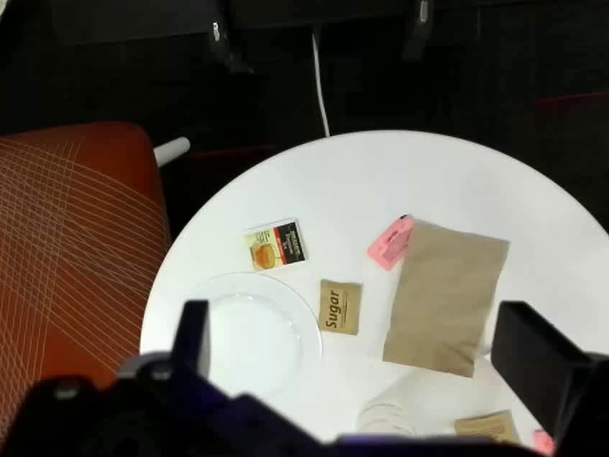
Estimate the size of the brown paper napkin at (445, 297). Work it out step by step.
Actual size ≈ 16.4 cm
Edges: (428, 368), (461, 232)
Apparent size = √((461 - 428)² + (368 - 232)²) = 140 px
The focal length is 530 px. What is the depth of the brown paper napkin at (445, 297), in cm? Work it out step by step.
Depth = focal length × actual size / apparent size = 530 × 16.4 / 140 = 62.1 cm
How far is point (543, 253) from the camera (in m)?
0.59
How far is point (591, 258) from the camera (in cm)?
58.5
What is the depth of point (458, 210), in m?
0.59
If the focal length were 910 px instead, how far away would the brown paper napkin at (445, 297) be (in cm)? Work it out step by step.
Depth = focal length × actual size / apparent size = 910 × 16.4 / 140 = 106.6 cm
